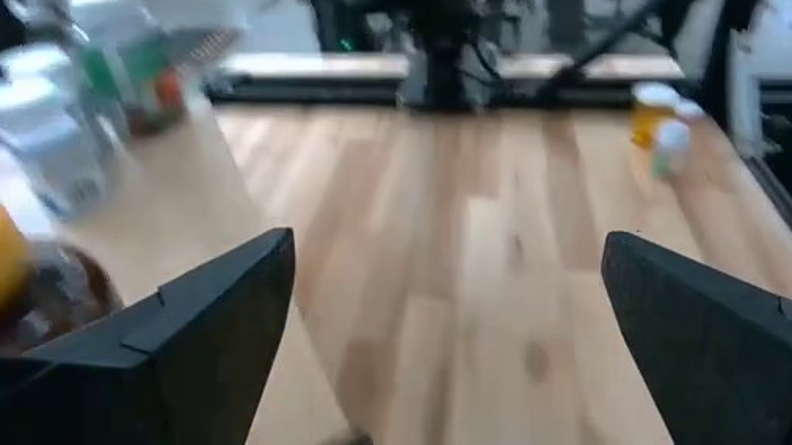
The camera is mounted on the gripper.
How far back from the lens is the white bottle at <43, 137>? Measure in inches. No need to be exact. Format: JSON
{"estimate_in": 13}
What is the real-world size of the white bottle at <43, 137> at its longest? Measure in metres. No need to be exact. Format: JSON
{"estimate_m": 0.09}
